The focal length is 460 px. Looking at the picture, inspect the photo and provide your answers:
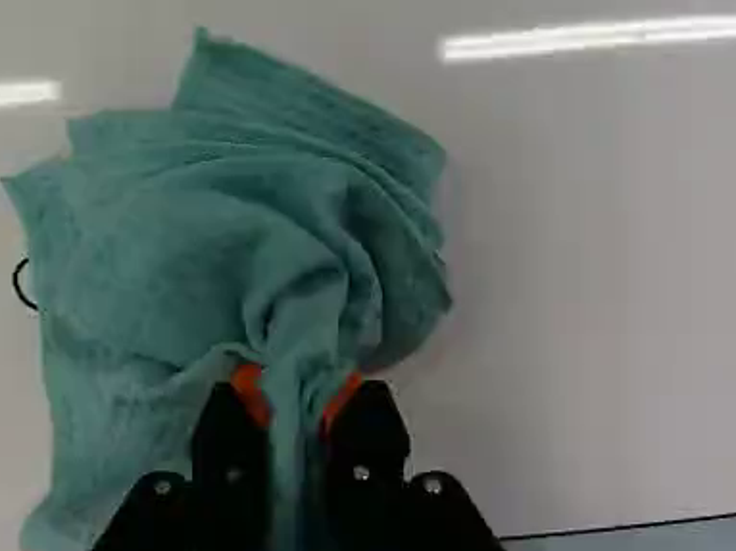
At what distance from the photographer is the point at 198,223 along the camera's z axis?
14.0 centimetres

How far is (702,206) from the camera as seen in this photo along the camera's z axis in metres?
0.223

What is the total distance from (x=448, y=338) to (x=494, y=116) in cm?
10.0

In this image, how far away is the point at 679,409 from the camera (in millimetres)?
223

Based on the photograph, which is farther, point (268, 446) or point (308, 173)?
point (308, 173)

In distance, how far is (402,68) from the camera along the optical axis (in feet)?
0.685

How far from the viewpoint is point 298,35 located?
0.666ft

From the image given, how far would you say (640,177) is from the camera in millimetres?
221

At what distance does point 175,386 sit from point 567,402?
0.556 feet

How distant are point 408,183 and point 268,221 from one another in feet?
0.190

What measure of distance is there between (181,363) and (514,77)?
0.602ft

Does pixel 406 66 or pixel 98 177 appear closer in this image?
pixel 98 177

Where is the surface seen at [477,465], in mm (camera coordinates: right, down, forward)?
(48, 86, 213)

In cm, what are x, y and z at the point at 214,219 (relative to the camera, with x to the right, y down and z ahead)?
(-4.9, -1.8, 14.0)

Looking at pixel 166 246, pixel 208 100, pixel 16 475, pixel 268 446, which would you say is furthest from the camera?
pixel 16 475

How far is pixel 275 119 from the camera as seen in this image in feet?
0.532

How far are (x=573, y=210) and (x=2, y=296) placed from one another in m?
0.260

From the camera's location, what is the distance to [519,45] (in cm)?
21.5

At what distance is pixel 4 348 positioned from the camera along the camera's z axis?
0.186m

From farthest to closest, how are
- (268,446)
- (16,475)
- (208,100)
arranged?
(16,475) → (208,100) → (268,446)

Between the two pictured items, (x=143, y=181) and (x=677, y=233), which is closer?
(x=143, y=181)

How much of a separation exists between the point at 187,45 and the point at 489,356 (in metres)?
0.193

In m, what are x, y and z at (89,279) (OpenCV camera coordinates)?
(-0.094, 0.001, 0.142)
